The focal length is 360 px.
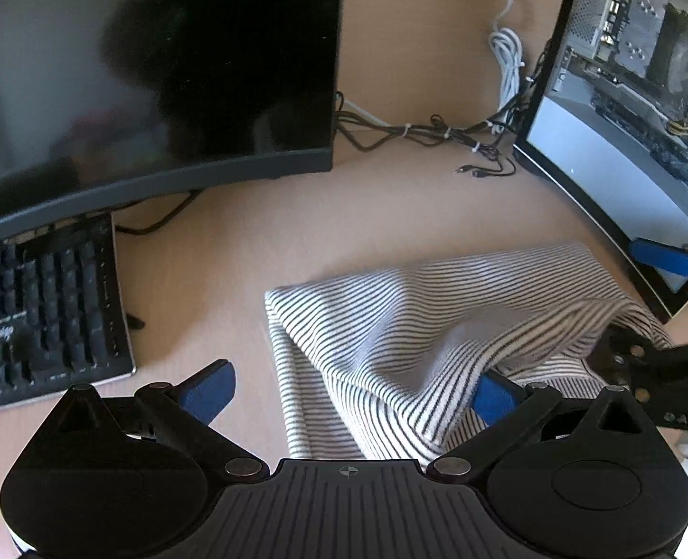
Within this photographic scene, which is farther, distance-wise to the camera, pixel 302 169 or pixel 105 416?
pixel 302 169

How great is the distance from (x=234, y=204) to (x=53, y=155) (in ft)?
0.663

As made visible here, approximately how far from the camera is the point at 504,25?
1.295 feet

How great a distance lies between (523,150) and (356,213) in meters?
0.325

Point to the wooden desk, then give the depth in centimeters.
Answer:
(232, 259), 30.2 centimeters

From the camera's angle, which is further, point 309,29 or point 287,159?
point 287,159

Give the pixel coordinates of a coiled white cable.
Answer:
(508, 59)

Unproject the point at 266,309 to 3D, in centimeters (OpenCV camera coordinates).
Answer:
(-5.9, 2.3, 26.9)

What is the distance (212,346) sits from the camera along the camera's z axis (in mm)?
245

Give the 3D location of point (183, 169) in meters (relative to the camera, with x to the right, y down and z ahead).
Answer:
(-0.104, -0.071, 0.209)

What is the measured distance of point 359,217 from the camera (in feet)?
1.176

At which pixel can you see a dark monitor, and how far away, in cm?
[156, 83], 16.5 cm

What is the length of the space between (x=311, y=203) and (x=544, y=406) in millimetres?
317

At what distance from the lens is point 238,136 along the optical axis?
21.1 cm

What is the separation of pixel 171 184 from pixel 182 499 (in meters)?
0.210

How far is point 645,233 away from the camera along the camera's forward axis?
322 mm

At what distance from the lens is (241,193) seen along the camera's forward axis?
361 mm

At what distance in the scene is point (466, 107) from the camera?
49.5 cm

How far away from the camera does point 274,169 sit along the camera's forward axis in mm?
237

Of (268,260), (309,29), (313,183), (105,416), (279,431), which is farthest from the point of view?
(313,183)
